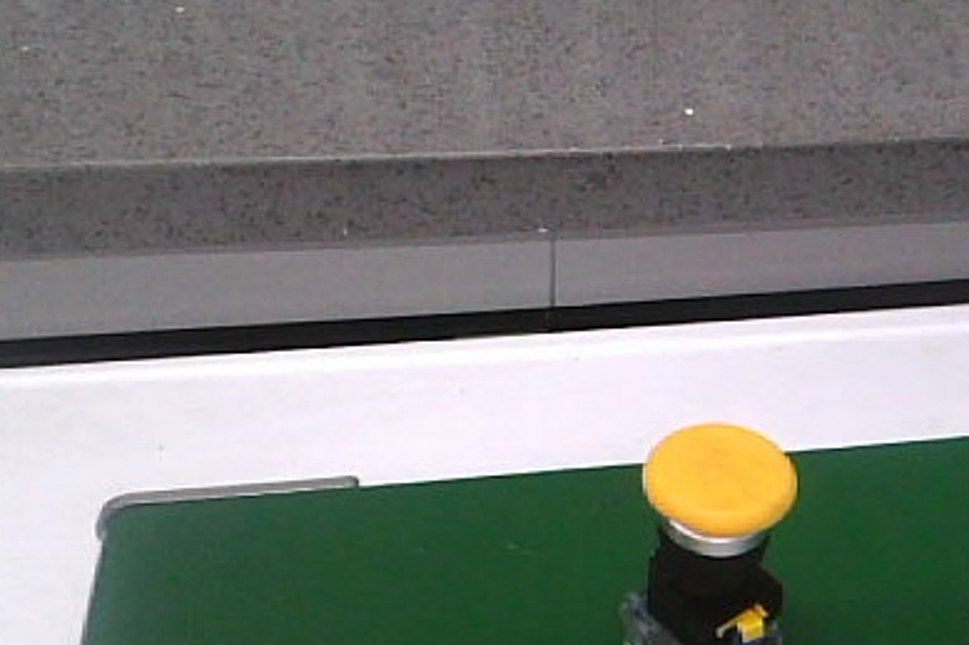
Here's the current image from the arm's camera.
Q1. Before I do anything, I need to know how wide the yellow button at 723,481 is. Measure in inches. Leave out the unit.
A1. 1.4

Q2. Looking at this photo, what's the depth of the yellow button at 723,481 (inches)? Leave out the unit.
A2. 11.3

